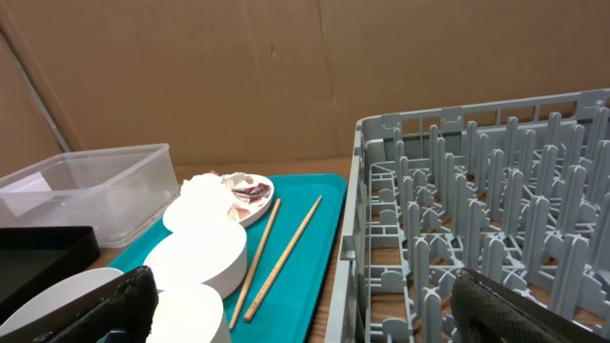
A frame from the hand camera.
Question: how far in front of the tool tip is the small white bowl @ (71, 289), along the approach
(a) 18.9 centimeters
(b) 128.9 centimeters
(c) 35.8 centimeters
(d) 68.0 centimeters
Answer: (a)

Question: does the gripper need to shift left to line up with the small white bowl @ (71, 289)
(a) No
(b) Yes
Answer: (b)

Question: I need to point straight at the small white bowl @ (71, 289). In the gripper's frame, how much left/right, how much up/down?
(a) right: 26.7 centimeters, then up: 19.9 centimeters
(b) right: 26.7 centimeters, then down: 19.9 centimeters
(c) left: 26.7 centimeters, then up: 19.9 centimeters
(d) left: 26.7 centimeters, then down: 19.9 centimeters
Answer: (d)

